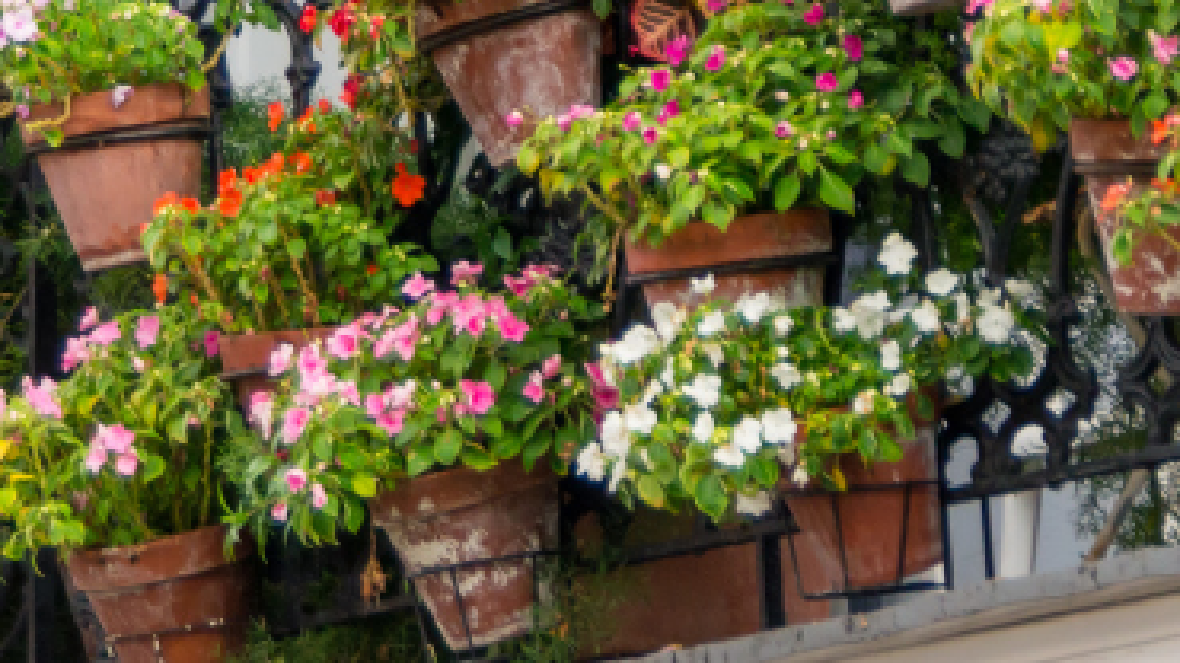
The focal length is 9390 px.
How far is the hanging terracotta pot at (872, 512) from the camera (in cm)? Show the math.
Endpoints: (930, 426), (803, 597)
Actual size ≈ 25.6 cm
Apparent size = sqrt((930 - 803)^2 + (597 - 426)^2) = 213 px
Distance from the camera = focal length * actual size / apparent size = 9390 * 25.6 / 213 = 1128.6 cm
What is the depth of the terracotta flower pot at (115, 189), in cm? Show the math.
Endpoints: (100, 91), (100, 271)
Actual size ≈ 24.6 cm
Apparent size = 271 - 91 = 180 px
Distance from the camera = focal length * actual size / apparent size = 9390 * 24.6 / 180 = 1283.3 cm
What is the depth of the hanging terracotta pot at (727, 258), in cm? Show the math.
Endpoints: (624, 257), (833, 252)
Actual size ≈ 25.0 cm
Apparent size = sqrt((833 - 624)^2 + (257 - 252)^2) = 209 px
Distance from the camera = focal length * actual size / apparent size = 9390 * 25.0 / 209 = 1123.2 cm
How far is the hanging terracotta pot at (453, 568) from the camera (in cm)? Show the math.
Endpoints: (462, 466), (462, 654)
Actual size ≈ 23.6 cm
Apparent size = 654 - 466 = 188 px
Distance from the camera = focal length * actual size / apparent size = 9390 * 23.6 / 188 = 1178.7 cm
